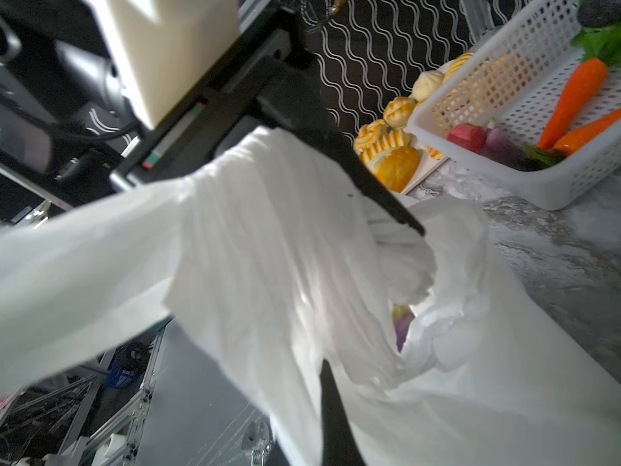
Prompt: depth of the surface at (542,204) relative to the surface at (564,307), how much more
Answer in a sentence.
Response: The depth gap between the surface at (564,307) and the farther surface at (542,204) is 41 mm.

Prompt: please estimate depth for the surface at (604,272)
Answer in a sentence.
Response: From the lens, the surface at (604,272) is about 254 mm away.

Prompt: Which of the surface at (482,194) and the surface at (297,440) is the camera farther from? Answer in a sentence.
Response: In this photo, of the surface at (482,194) and the surface at (297,440), the more distant one is the surface at (482,194).

Prompt: Give me the depth of the surface at (280,86). Answer in a sentence.
Response: The depth of the surface at (280,86) is 93 mm.

Prompt: For this image, determine the depth of the surface at (333,386). Answer in a sentence.
Response: The surface at (333,386) appears at a camera distance of 78 mm.

